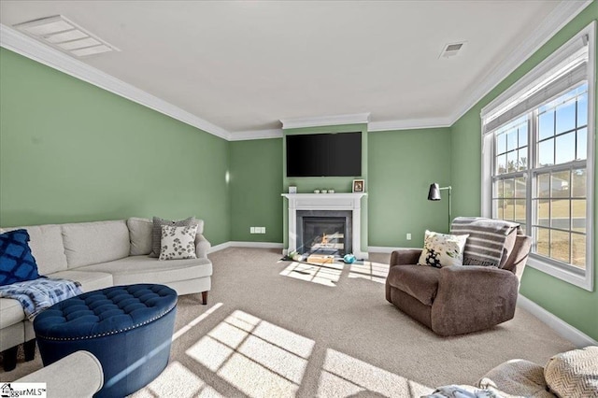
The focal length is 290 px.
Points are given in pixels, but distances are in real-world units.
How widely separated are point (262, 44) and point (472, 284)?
2754 mm

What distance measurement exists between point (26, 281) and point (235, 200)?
434 cm

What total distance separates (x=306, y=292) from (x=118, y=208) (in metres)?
2.58

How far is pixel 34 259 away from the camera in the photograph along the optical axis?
2.30 metres

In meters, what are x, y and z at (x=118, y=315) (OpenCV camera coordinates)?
(-1.03, 0.67, 1.67)

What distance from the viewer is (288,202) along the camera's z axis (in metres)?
5.64

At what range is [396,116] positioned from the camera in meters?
5.21

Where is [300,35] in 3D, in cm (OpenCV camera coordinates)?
(1, -147, 262)

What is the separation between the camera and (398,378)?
1.76m

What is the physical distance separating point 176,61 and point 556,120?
3656 millimetres

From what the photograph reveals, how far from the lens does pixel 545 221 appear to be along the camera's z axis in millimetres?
2711

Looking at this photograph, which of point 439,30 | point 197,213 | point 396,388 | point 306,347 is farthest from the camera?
point 197,213

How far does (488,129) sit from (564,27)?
146 cm

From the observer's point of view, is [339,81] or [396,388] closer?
[396,388]

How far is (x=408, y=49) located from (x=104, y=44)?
2920 millimetres

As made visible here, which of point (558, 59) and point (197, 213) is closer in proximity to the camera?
point (558, 59)

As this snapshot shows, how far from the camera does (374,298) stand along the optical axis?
3.17 m

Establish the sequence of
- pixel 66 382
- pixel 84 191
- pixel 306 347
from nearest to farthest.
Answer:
pixel 66 382
pixel 306 347
pixel 84 191

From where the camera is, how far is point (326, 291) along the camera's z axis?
3.42m

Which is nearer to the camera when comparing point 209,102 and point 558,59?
point 558,59

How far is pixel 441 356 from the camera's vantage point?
2008 millimetres

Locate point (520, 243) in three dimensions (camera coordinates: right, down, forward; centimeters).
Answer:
(179, 36, 236)

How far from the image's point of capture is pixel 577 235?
2311 millimetres
